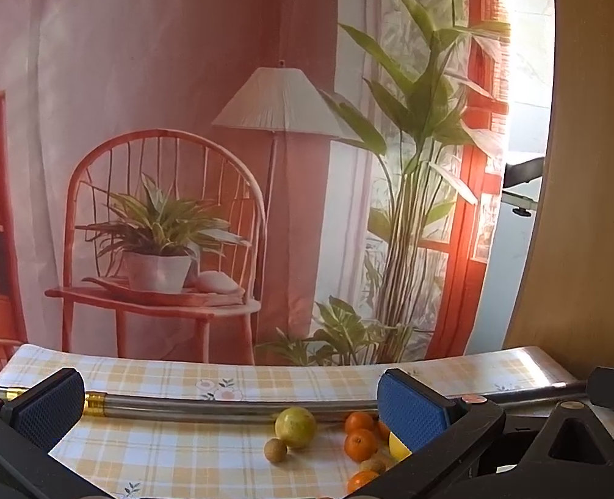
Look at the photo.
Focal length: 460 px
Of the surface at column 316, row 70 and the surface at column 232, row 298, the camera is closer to the surface at column 316, row 70.
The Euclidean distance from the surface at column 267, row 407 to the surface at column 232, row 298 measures 0.433 metres.
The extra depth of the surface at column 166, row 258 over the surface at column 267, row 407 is 0.363 metres.
